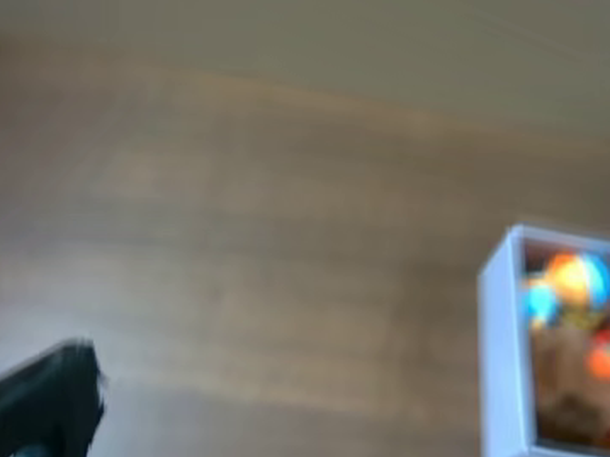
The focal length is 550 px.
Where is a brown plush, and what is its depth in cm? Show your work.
Pixel: (578, 400)
Endpoints: (573, 327), (583, 444)
Size in the image = sqrt((583 - 573)^2 + (444 - 327)^2) = 117 px
Real size: about 8.4 cm
Distance from the camera = focal length * real size / size in the image = 550 * 8.4 / 117 = 39.5 cm
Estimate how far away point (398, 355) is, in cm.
50.2
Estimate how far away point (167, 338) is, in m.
0.481
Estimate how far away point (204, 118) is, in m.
0.641
